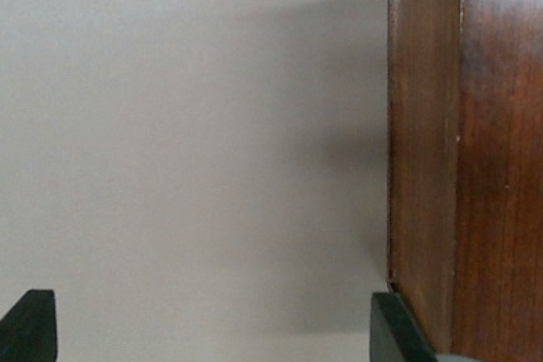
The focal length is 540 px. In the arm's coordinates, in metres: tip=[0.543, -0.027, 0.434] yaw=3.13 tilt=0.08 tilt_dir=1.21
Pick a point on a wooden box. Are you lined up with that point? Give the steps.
Wooden box: at (538, 83)
Spot straight below the gripper: (247, 108)
Error right in the picture ≈ 0.211 m
Error up in the picture ≈ 0.045 m
Picture right, in the arm's axes = (cos(yaw), sin(yaw)) = (cos(3.13), sin(3.13)) = (-1.000, 0.012)
Picture up, in the arm's axes = (-sin(yaw), cos(yaw)) = (-0.012, -1.000)
Move = error right × picture right + error up × picture up = 0.211 × (-1.000, 0.012) + 0.045 × (-0.012, -1.000) = (-0.212, -0.042) m
Goal = tip + move = (0.543, -0.027) + (-0.212, -0.042) = (0.331, -0.069) m
Distance to move = √((-0.212)² + (-0.042)²) = 0.216 m
Lined up (within 0.02 m)? 0.216 ≥ 0.02, so no
